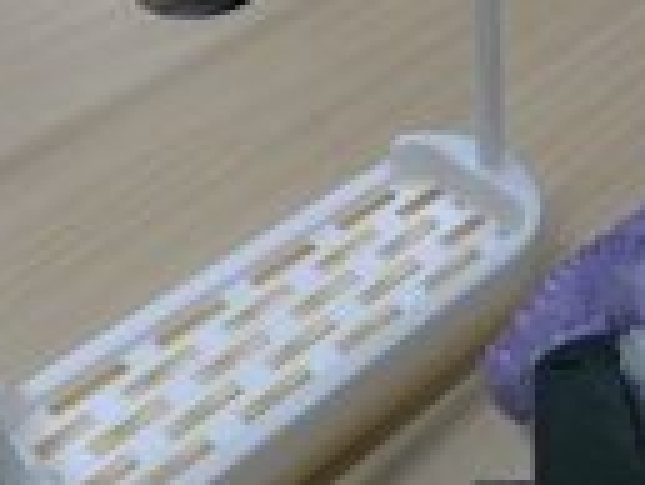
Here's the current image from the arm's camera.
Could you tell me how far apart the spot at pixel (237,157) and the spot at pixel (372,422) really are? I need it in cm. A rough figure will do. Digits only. 12
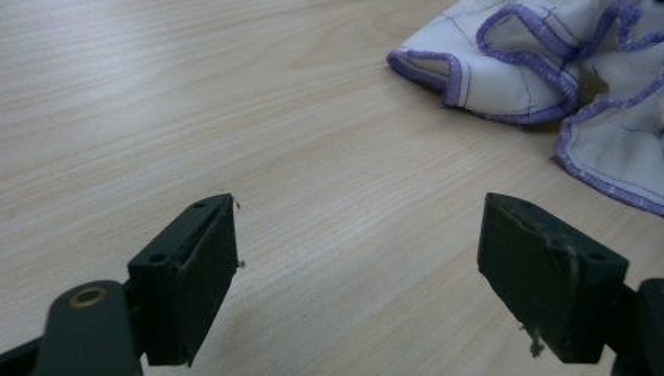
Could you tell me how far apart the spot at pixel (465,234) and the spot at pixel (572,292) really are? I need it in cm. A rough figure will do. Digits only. 9
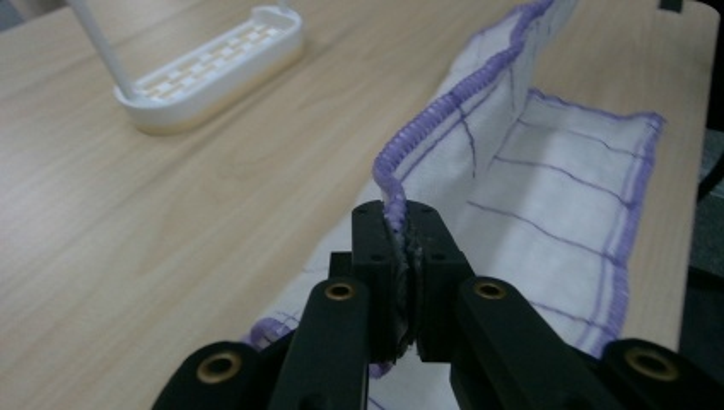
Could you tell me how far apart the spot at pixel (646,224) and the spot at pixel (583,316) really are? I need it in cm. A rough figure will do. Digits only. 8
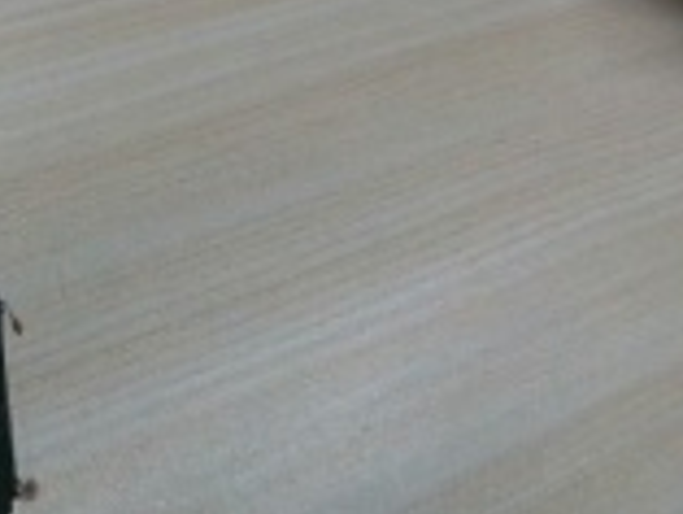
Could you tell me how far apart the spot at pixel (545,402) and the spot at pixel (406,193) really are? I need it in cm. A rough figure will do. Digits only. 5
